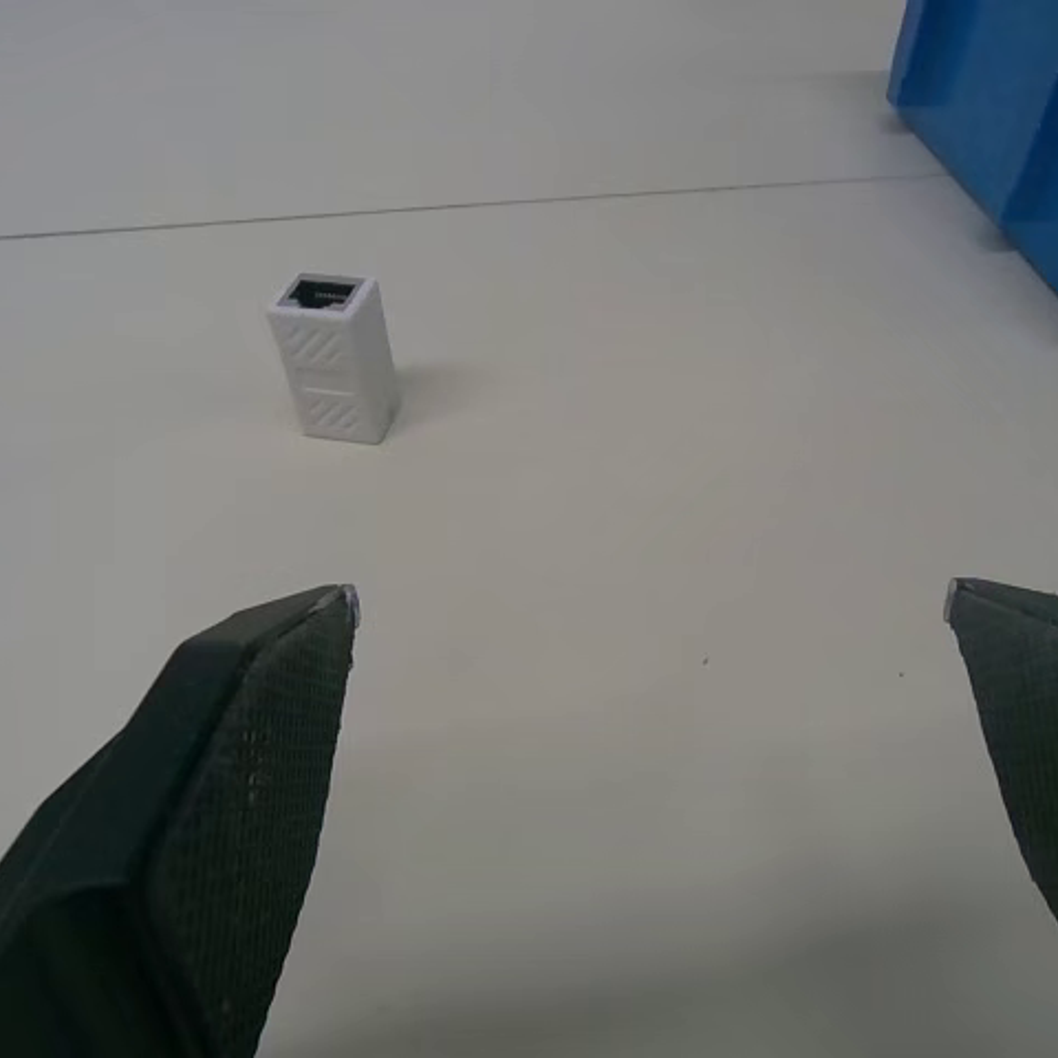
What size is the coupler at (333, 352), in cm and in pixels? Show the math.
Physical span ≈ 4.3 cm
Endpoints: (317, 273), (351, 441)
Apparent span = √((351 − 317)² + (441 − 273)²) = 171 px
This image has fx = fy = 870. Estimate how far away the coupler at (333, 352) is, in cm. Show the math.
Distance from the camera = focal length × physical span / apparent span = 870 × 4.3 / 171 = 21.9 cm
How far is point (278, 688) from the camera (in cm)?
7.8
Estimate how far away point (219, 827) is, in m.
0.066
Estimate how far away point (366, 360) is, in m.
0.216
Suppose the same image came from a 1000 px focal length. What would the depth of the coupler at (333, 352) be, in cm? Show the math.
Distance from the camera = focal length × physical span / apparent span = 1000 × 4.3 / 171 = 25.1 cm
